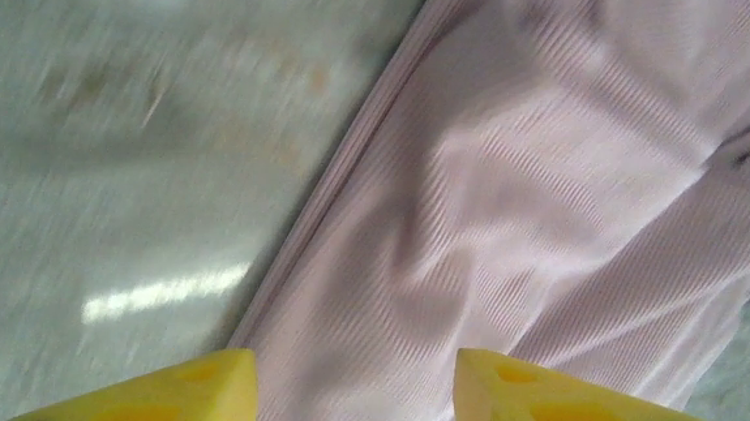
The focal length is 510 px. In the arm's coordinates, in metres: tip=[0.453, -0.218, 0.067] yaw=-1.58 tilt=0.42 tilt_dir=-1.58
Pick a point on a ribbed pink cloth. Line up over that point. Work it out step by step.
Ribbed pink cloth: at (543, 203)
Where the gripper would land: (281, 249)
Gap right in the picture ≈ 0.076 m
Gap up in the picture ≈ 0.002 m
Picture right, in the arm's axes = (cos(yaw), sin(yaw)) = (cos(-1.58), sin(-1.58)) = (-0.009, -1.000)
Picture up, in the arm's axes = (-sin(yaw), cos(yaw)) = (1.000, -0.009)
Move = gap right * picture right + gap up * picture up = 0.076 * (-0.009, -1.000) + 0.002 * (1.000, -0.009) = (0.001, -0.076) m
Goal = tip + move = (0.453, -0.218) + (0.001, -0.076) = (0.454, -0.294) m
Distance to move = sqrt(0.001^2 + (-0.076)^2) = 0.076 m
Lined up to begin with (within 0.02 m)? 0.076 >= 0.02, so no
